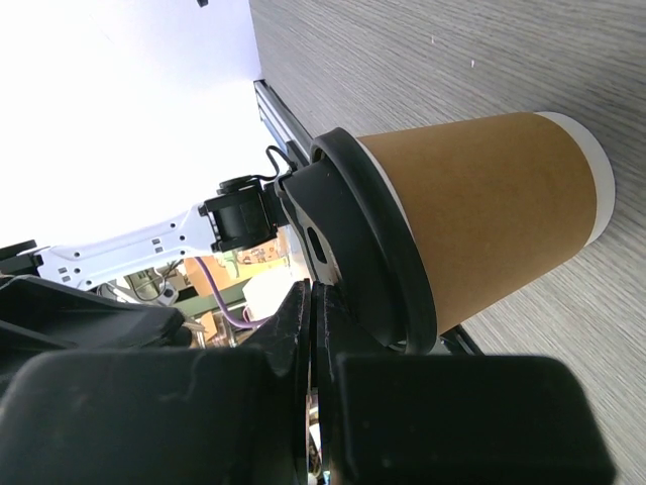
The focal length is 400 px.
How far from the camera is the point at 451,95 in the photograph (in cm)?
21.4

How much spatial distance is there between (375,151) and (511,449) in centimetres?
9.7

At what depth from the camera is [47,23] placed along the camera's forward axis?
56.7 cm

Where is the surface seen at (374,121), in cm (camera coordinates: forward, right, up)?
(31.3, 4.0, 9.5)

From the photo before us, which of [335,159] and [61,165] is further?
[61,165]

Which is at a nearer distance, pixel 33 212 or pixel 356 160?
pixel 356 160

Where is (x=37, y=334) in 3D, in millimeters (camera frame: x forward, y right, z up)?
(147, -107, -35)

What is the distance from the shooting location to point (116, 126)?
0.693 m

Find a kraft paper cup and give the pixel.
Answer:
(485,197)

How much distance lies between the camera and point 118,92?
660 mm

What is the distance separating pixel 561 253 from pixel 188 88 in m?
0.705

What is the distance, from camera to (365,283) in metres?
0.110

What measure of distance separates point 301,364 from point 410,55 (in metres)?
0.222

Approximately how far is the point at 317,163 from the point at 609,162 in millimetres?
107

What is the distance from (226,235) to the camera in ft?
1.605

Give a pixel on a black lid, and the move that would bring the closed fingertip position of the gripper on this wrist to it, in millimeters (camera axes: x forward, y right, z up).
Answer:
(375, 238), offset (-41, 17, 19)

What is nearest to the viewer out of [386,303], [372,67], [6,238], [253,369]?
[253,369]

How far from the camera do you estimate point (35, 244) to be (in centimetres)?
45.2

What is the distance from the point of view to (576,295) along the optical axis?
0.577ft
